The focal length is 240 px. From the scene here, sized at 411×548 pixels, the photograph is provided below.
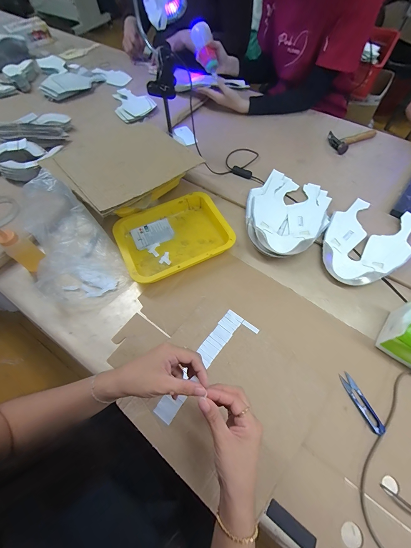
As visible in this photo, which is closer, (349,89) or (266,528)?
(266,528)

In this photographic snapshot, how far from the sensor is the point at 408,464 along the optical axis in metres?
0.391

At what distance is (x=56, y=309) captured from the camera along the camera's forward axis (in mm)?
532

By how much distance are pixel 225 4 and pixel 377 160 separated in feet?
2.800

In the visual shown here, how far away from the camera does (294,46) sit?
809mm

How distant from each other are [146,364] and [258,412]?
0.783 feet

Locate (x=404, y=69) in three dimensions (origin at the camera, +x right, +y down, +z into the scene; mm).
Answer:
(1451, -1484, 1778)

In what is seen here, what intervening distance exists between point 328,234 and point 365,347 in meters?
0.265

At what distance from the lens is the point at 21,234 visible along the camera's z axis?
57.6 centimetres

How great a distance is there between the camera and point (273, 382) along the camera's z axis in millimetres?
453

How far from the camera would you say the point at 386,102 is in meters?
1.878

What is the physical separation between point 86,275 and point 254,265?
1.266 feet

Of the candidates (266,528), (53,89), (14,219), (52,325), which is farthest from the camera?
(53,89)

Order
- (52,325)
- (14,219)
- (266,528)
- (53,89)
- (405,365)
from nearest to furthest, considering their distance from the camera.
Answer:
(266,528), (405,365), (52,325), (14,219), (53,89)

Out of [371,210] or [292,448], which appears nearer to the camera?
[292,448]

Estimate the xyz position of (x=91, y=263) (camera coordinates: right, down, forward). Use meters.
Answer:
(-0.256, -0.023, 0.552)

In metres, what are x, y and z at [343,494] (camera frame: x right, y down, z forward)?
(0.214, 0.341, 0.378)

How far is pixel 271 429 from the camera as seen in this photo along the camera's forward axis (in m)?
0.416

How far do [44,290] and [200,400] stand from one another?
403mm

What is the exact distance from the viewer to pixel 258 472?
0.387 meters

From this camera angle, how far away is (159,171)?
0.578m

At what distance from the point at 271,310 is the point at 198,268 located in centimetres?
19.0

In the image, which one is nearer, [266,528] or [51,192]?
[266,528]
